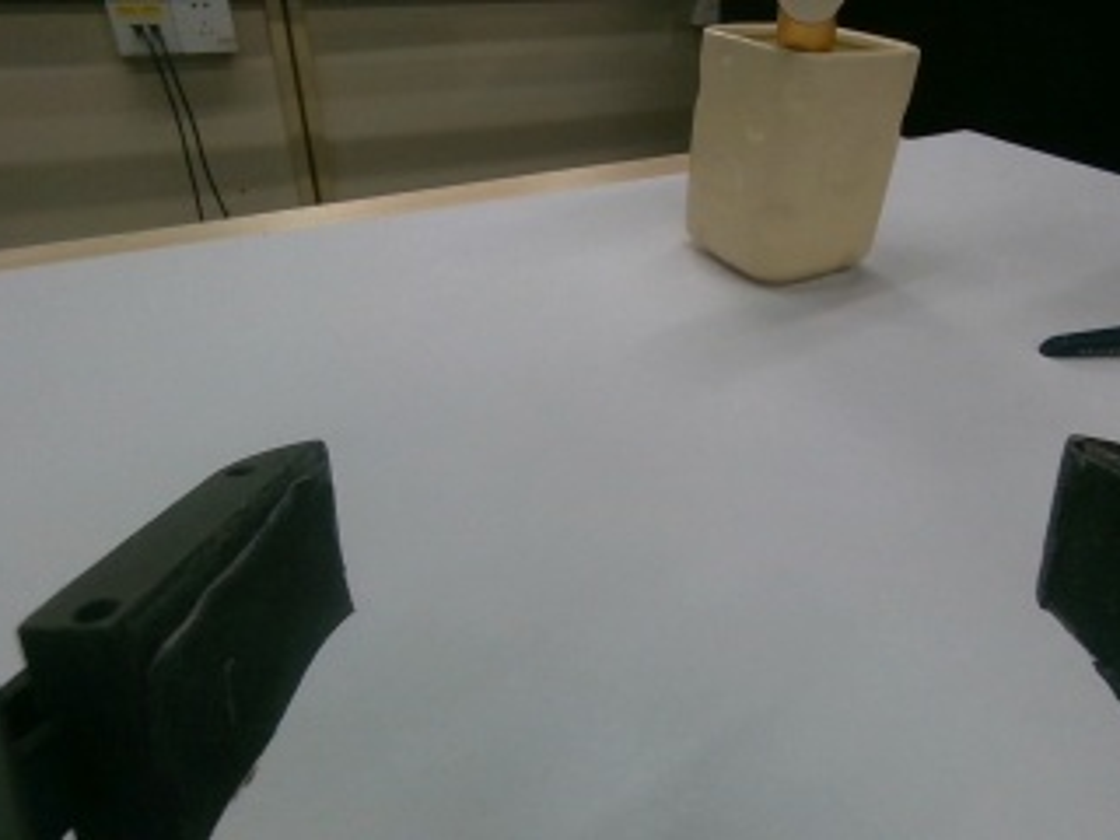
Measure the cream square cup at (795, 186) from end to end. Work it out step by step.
True span ≈ 10.2 cm
Edges: (785, 280), (810, 54)
Span in pixels = √((810 - 785)² + (280 - 54)²) = 227 px
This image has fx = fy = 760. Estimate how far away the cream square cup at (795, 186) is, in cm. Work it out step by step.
Depth = focal length × true span / span in pixels = 760 × 10.2 / 227 = 34.1 cm
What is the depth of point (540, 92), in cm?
160.9
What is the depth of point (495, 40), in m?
1.493
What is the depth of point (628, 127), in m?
1.784
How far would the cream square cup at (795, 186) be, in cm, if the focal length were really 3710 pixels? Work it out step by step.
Depth = focal length × true span / span in pixels = 3710 × 10.2 / 227 = 166.7 cm
